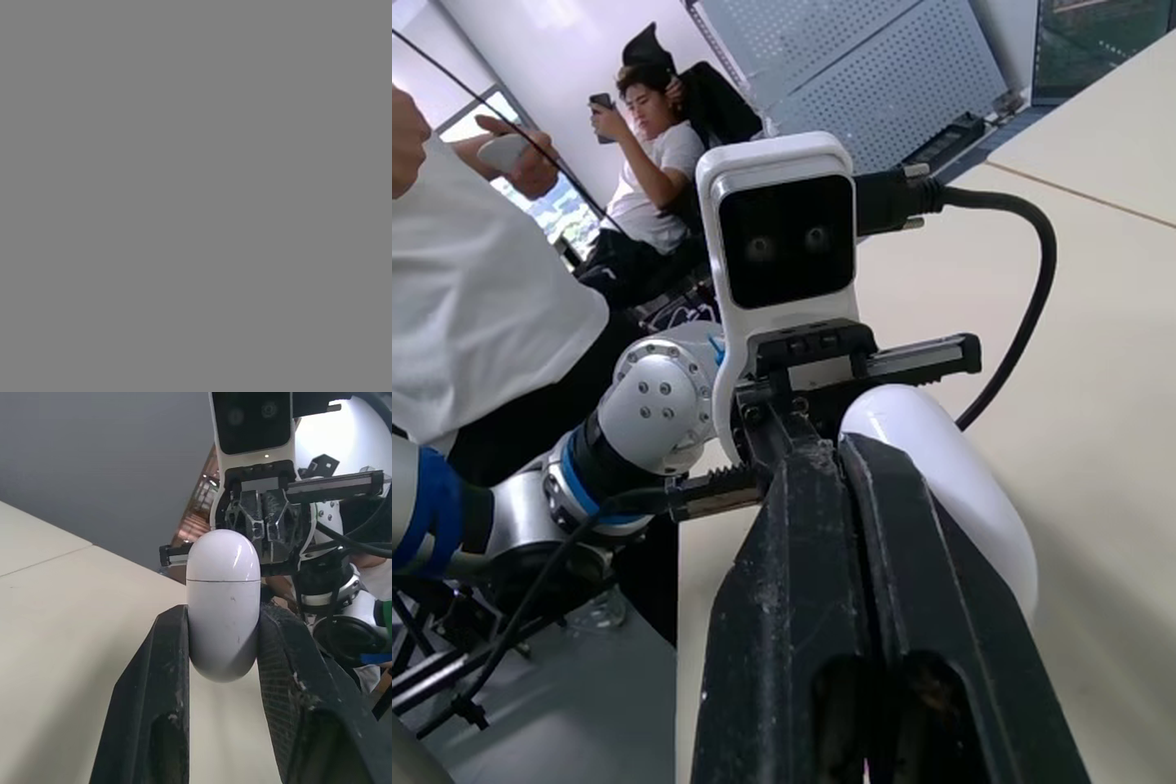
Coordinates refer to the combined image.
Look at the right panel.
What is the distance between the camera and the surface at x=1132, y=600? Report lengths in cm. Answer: Close to 25.4 cm.
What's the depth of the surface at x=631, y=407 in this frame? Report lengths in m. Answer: 0.326 m from the camera.
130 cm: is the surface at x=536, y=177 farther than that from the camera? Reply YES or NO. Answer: NO
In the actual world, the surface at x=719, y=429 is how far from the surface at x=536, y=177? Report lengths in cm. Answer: roughly 81.3 cm
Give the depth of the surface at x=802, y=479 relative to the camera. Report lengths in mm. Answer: The depth is 76 mm.
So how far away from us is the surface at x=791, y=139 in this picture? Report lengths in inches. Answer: I'd say 7.4 in.
